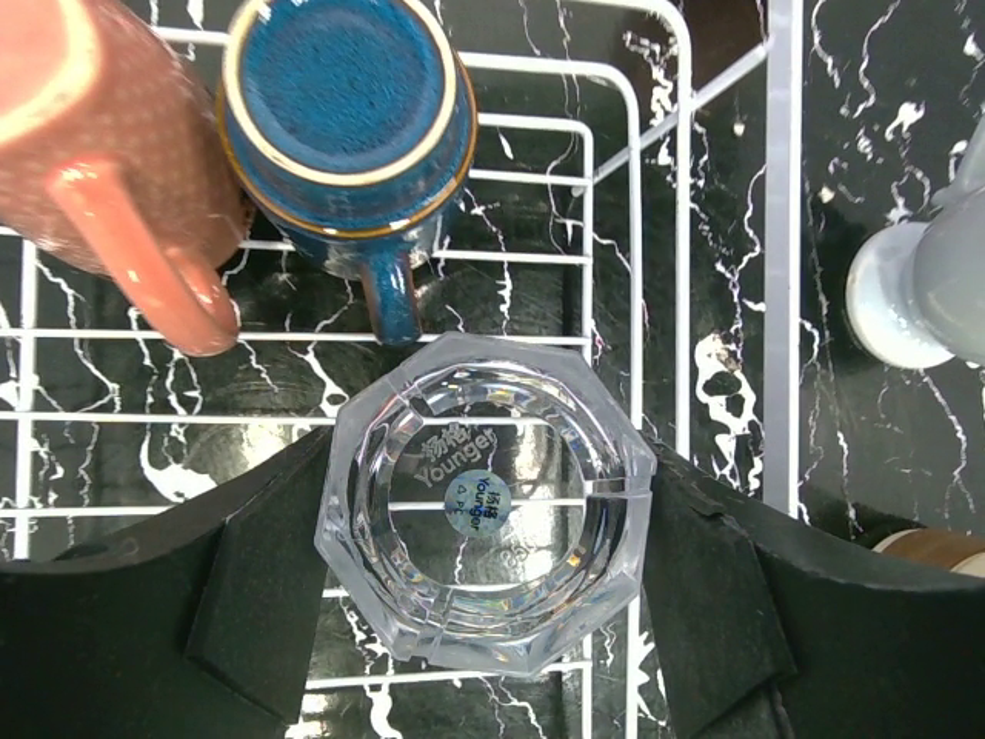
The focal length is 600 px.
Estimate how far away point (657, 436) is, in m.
0.248
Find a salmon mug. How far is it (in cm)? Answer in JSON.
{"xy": [117, 180], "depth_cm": 13.1}
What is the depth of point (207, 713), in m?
0.079
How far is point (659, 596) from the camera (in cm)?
12.4
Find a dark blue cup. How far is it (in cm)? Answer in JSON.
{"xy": [350, 127], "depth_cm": 13.1}
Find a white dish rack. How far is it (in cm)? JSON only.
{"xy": [781, 50], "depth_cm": 13.4}
